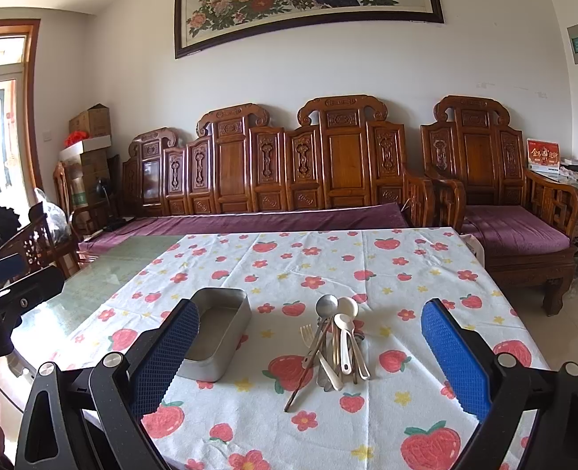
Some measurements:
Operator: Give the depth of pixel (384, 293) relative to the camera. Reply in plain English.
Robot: Pixel (384, 293) appears at a camera distance of 0.562 m.
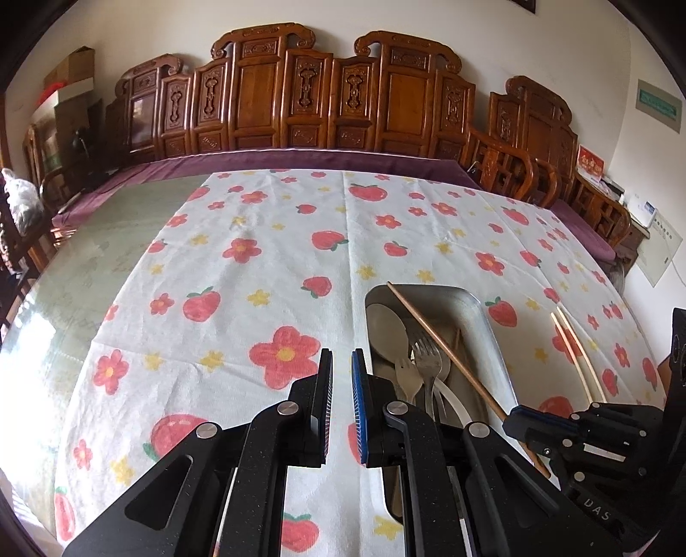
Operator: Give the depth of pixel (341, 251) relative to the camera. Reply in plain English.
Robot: Pixel (341, 251) appears at a camera distance of 0.367 m.
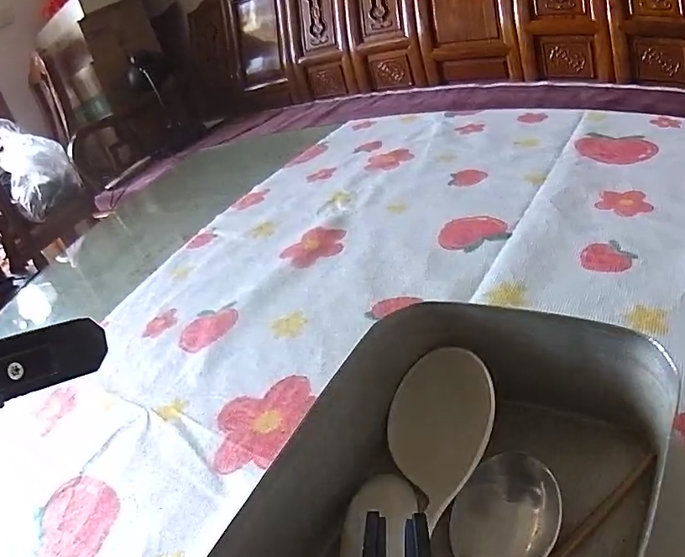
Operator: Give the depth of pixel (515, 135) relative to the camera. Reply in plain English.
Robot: Pixel (515, 135) appears at a camera distance of 0.506 m.
